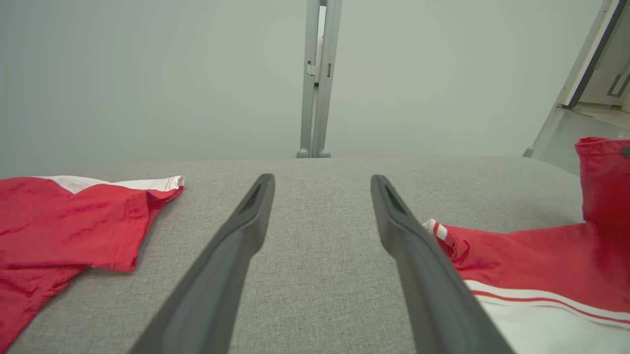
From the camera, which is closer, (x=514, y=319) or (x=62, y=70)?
(x=514, y=319)

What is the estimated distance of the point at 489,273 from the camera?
221mm

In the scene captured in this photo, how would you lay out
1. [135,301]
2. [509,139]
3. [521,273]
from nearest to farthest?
[135,301] < [521,273] < [509,139]

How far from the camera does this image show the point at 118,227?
23.1 cm

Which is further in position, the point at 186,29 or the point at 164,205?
the point at 186,29

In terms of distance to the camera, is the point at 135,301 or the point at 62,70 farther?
the point at 62,70

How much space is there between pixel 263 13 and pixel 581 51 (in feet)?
3.655

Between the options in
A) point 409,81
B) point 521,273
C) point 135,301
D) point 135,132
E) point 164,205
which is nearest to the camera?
point 135,301

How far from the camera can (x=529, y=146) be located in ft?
3.265

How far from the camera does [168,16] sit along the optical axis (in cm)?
53.4

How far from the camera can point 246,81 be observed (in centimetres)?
64.0

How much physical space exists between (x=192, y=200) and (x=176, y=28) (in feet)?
1.549

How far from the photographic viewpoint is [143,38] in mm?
542

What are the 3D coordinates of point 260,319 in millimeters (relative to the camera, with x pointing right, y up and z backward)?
(-43, -119, -188)

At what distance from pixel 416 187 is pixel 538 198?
0.687 ft

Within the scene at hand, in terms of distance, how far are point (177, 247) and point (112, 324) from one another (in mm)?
78

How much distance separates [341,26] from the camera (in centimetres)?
61.3

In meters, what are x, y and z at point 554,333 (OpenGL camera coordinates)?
(0.192, -0.132, -0.180)

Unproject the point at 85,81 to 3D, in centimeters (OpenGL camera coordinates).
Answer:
(-55.1, 21.2, -55.4)

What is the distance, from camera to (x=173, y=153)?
69.1cm

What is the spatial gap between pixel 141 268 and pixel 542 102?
1278mm

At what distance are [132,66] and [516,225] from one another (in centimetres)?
81.7

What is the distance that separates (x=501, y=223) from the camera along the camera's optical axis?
310 millimetres
